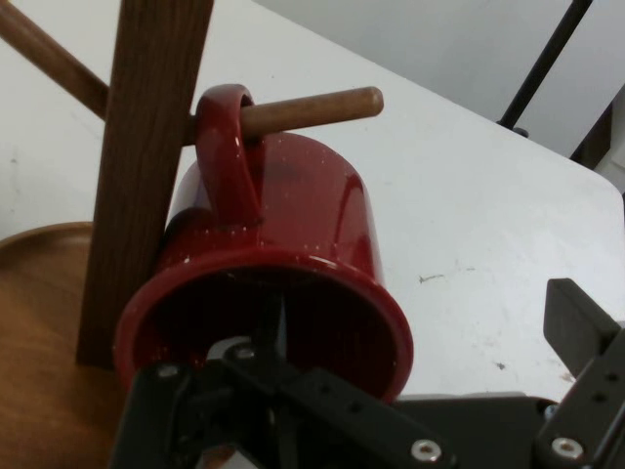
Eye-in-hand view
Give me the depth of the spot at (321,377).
Around 11.9 cm.
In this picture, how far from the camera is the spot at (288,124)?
Around 18.7 cm.
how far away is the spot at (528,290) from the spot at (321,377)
Around 33.5 cm.
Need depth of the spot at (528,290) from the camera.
Around 41.8 cm.
